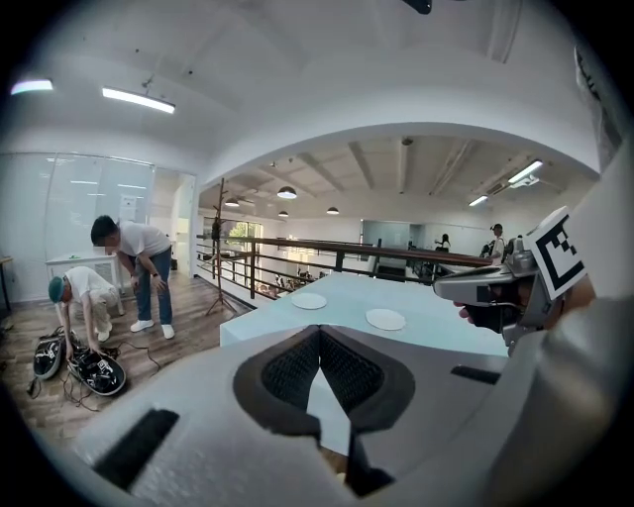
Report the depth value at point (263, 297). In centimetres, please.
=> Approximately 205.2 cm
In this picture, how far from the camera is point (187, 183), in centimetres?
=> Approximately 267.0 cm
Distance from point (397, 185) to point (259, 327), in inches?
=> Approximately 261.6 in
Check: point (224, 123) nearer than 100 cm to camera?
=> No
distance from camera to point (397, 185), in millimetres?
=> Approximately 5328 mm
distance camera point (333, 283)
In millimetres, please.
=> Approximately 916 mm
